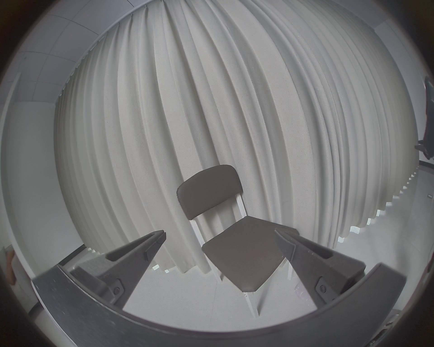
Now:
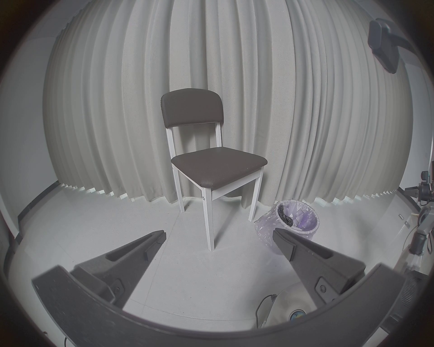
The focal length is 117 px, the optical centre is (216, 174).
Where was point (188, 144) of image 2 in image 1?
[212, 220]
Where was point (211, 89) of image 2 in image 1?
[222, 161]
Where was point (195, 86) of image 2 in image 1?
[205, 162]
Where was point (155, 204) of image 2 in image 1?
[190, 275]
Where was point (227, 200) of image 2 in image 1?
hidden
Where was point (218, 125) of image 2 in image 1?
[238, 195]
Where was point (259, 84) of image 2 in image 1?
[273, 151]
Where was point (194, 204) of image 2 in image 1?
hidden
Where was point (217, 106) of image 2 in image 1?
[233, 179]
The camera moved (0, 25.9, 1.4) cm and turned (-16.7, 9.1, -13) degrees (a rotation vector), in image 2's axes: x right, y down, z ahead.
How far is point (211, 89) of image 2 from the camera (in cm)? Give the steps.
In image 1: (222, 161)
Lens distortion: too large to triangulate
Estimated depth ≈ 66.0 cm
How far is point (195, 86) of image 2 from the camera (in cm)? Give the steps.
In image 1: (205, 162)
Lens distortion: too large to triangulate
Estimated depth ≈ 59.3 cm
